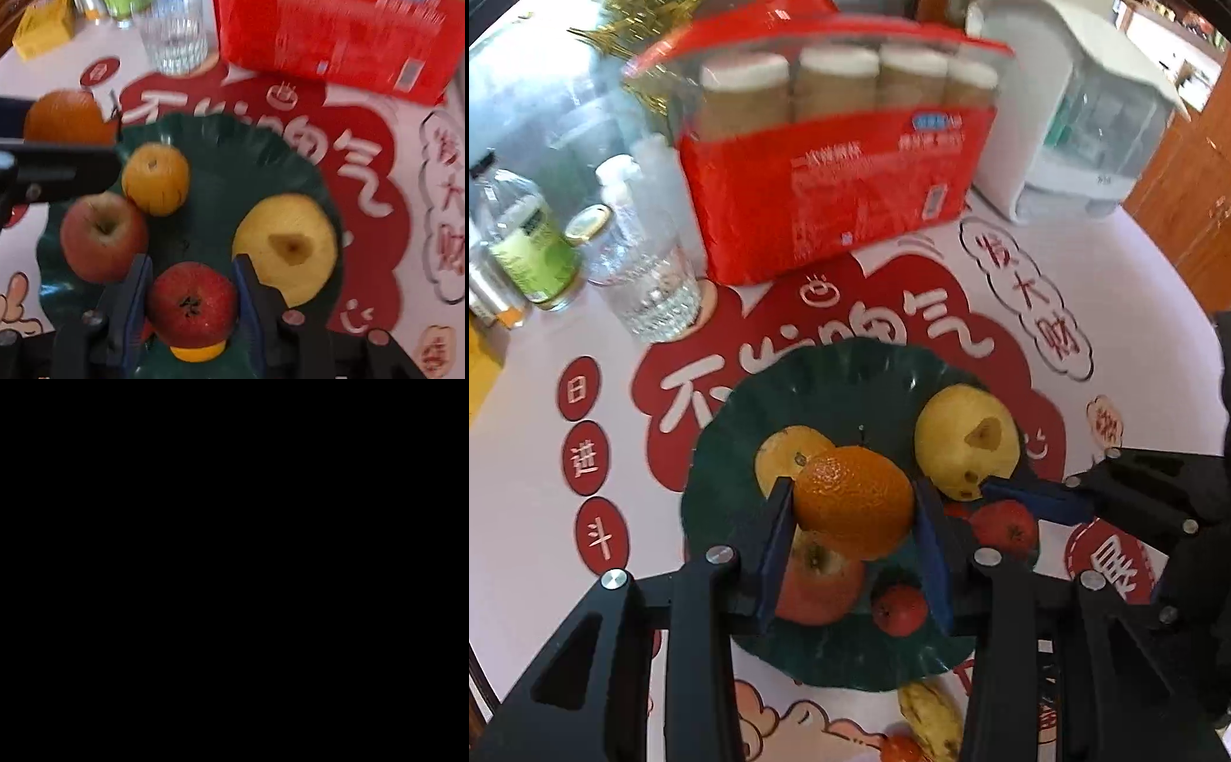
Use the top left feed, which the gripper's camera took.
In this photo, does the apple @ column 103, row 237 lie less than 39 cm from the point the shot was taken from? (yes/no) Yes
